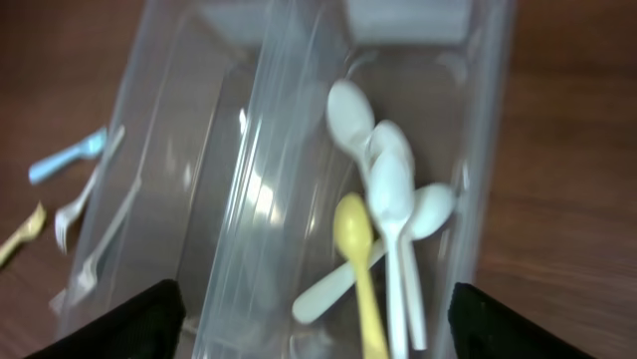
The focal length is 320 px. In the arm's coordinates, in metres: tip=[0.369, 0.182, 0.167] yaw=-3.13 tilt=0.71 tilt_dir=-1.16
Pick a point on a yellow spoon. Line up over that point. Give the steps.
Yellow spoon: at (352, 227)
Spot straight below the gripper: (384, 268)
Offset right in the image ≈ -0.022 m
Offset up in the image ≈ 0.030 m
Image right, in the arm's axes = (cos(yaw), sin(yaw)) = (cos(-3.13), sin(-3.13)) = (-1.000, -0.012)
Image up, in the arm's axes = (-sin(yaw), cos(yaw)) = (0.012, -1.000)
Move = offset right × image right + offset up × image up = -0.022 × (-1.000, -0.012) + 0.030 × (0.012, -1.000) = (0.022, -0.030) m
Goal = tip + move = (0.369, 0.182) + (0.022, -0.030) = (0.391, 0.152) m
Distance to move = √(0.022² + (-0.030)²) = 0.037 m
Lined up before moving (within 0.02 m)? 0.037 ≥ 0.02, so no
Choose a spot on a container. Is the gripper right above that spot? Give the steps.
Container: at (237, 164)
Spot straight below the gripper: (384, 268)
Offset right in the image ≈ -0.145 m
Offset up in the image ≈ 0.099 m
Image right, in the arm's axes = (cos(yaw), sin(yaw)) = (cos(-3.13), sin(-3.13)) = (-1.000, -0.012)
Image up, in the arm's axes = (-sin(yaw), cos(yaw)) = (0.012, -1.000)
Move = offset right × image right + offset up × image up = -0.145 × (-1.000, -0.012) + 0.099 × (0.012, -1.000) = (0.146, -0.097) m
Goal = tip + move = (0.369, 0.182) + (0.146, -0.097) = (0.515, 0.085) m
Distance to move = √(0.146² + (-0.097)²) = 0.175 m
Lined up (within 0.02 m)? 0.175 ≥ 0.02, so no
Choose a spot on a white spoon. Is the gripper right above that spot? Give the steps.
White spoon: at (350, 115)
Spot straight below the gripper: (384, 268)
Offset right in the image ≈ -0.022 m
Offset up in the image ≈ 0.125 m
Image right, in the arm's axes = (cos(yaw), sin(yaw)) = (cos(-3.13), sin(-3.13)) = (-1.000, -0.012)
Image up, in the arm's axes = (-sin(yaw), cos(yaw)) = (0.012, -1.000)
Move = offset right × image right + offset up × image up = -0.022 × (-1.000, -0.012) + 0.125 × (0.012, -1.000) = (0.024, -0.125) m
Goal = tip + move = (0.369, 0.182) + (0.024, -0.125) = (0.393, 0.057) m
Distance to move = √(0.024² + (-0.125)²) = 0.127 m
Lined up (within 0.02 m)? 0.127 ≥ 0.02, so no
